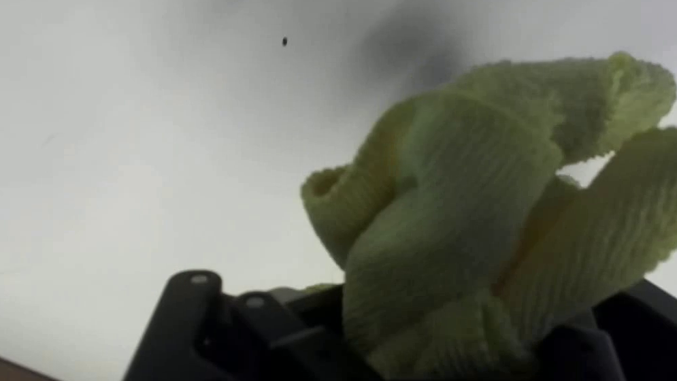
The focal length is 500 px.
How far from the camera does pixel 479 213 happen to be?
0.273 feet

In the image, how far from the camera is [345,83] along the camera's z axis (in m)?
0.281

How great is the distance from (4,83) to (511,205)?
0.952 feet

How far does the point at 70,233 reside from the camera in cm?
33.1

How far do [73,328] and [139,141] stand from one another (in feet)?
0.624

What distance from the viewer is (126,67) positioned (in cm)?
26.8

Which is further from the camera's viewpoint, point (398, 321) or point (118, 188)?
point (118, 188)

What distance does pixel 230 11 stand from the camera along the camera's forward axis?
0.838ft

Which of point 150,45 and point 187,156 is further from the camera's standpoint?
point 187,156

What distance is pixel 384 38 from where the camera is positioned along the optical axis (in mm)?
268

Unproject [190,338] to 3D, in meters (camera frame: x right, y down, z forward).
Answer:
(-0.030, 0.030, 0.100)

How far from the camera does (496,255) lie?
8.8 centimetres

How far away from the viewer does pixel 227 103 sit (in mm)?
284

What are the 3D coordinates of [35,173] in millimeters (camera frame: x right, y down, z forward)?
(-190, -11, 302)

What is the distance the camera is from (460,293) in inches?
3.56

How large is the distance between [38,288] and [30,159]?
116mm

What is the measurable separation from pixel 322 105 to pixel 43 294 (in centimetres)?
25.9

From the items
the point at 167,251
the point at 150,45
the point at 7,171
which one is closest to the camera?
the point at 150,45

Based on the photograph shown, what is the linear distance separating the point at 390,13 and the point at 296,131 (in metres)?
0.085

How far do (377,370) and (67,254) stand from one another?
31.9 centimetres

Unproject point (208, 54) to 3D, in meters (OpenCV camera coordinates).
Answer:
(-0.071, -0.074, 0.267)

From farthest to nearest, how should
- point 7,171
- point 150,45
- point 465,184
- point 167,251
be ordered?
point 167,251 > point 7,171 > point 150,45 > point 465,184

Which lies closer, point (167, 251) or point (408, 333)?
point (408, 333)
